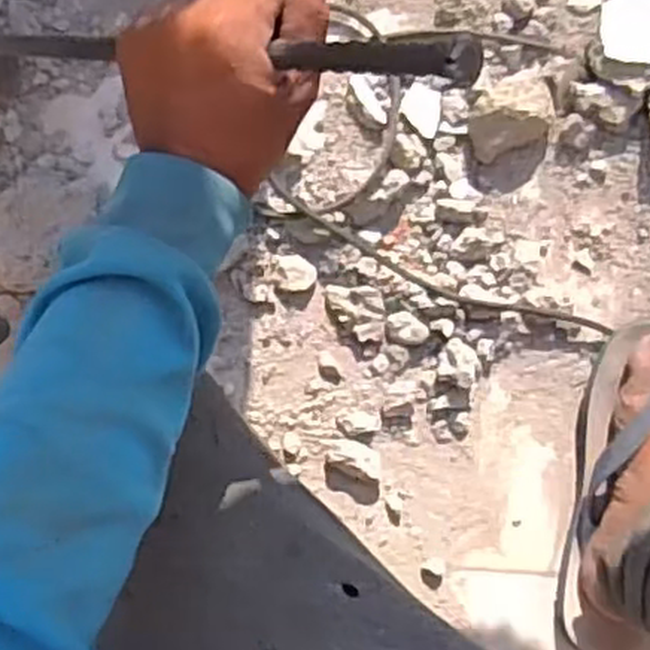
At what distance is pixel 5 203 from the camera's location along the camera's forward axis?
2.328 ft

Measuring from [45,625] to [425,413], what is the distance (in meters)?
0.493

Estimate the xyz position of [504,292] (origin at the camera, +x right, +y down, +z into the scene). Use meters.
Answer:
(0.152, -0.027, 0.765)

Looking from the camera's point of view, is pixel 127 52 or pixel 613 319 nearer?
pixel 127 52

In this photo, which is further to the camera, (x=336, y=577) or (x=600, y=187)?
(x=600, y=187)

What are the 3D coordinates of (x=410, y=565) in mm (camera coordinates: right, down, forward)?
(72, 205, 758)

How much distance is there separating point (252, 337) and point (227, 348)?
2.3 cm

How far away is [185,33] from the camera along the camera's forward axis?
0.362 m

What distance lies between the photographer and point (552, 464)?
2.533 feet

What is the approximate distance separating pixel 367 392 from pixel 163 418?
1.335ft

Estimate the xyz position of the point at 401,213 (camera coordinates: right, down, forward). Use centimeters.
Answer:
(6.5, -9.4, 76.5)

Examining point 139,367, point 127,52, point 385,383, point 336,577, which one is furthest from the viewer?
point 385,383

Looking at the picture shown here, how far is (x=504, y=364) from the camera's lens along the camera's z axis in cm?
77.0

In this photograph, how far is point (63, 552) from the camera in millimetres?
311

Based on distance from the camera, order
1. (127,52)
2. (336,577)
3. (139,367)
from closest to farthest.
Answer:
(139,367) → (127,52) → (336,577)

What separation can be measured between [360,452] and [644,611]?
24.7 cm

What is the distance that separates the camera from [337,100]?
0.763 metres

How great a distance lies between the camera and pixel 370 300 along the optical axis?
74.7 centimetres

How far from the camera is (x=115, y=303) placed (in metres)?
0.355

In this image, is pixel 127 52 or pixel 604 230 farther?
pixel 604 230

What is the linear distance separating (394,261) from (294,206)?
9.6 centimetres

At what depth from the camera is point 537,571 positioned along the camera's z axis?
770 mm

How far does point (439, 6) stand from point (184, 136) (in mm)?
465
